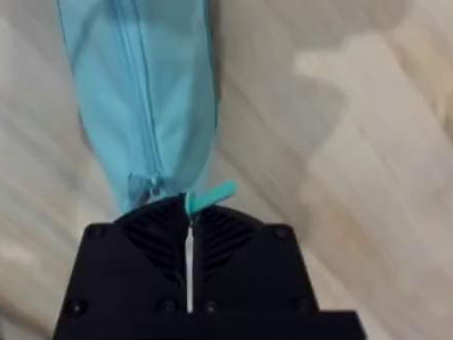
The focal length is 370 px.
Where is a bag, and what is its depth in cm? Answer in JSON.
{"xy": [137, 41], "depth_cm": 19.3}
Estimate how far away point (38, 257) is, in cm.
34.0
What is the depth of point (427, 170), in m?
0.289
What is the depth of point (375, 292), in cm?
34.4
